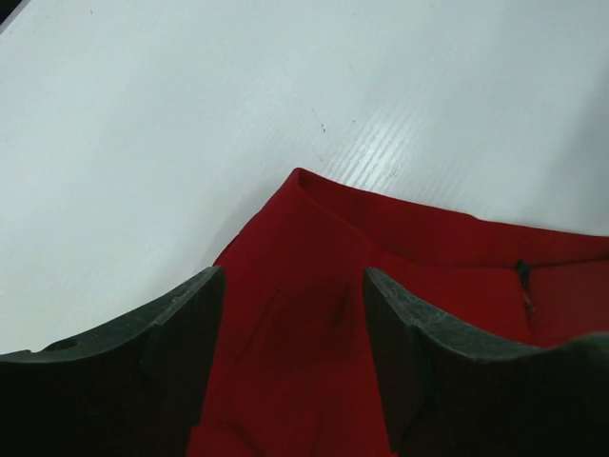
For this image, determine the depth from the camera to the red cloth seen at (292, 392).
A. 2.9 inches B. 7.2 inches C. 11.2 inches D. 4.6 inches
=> B.
